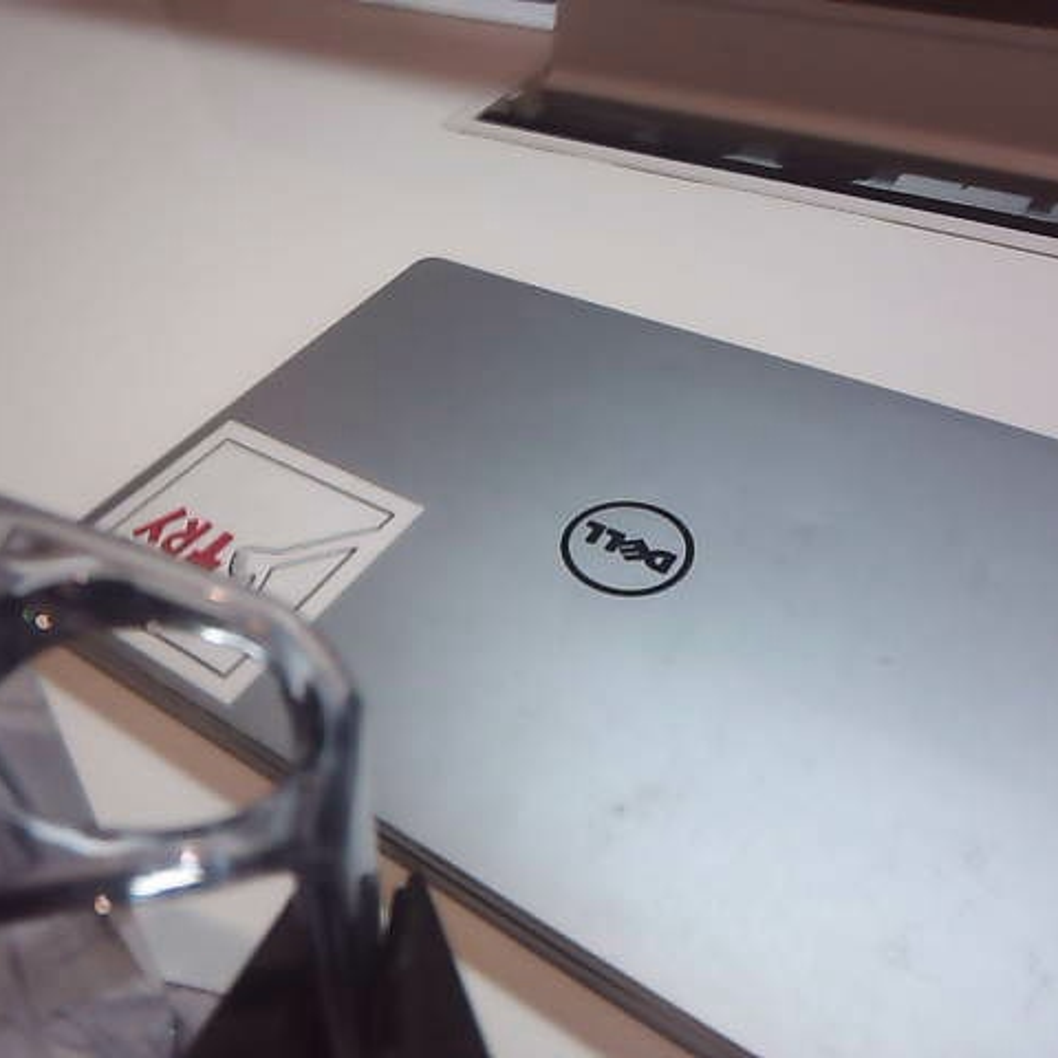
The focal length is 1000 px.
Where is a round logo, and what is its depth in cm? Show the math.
Location: (631, 549)
Endpoints: (560, 547), (693, 547)
Span in pixels = 693 - 560 = 133 px
Actual span: about 4.0 cm
Distance from the camera = focal length * actual span / span in pixels = 1000 * 4.0 / 133 = 30.1 cm
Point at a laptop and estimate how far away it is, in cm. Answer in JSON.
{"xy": [748, 655], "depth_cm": 27.4}
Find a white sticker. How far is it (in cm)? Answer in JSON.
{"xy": [250, 508], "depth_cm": 33.0}
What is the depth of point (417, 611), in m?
0.294
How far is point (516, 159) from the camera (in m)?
0.547
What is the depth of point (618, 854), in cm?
23.6
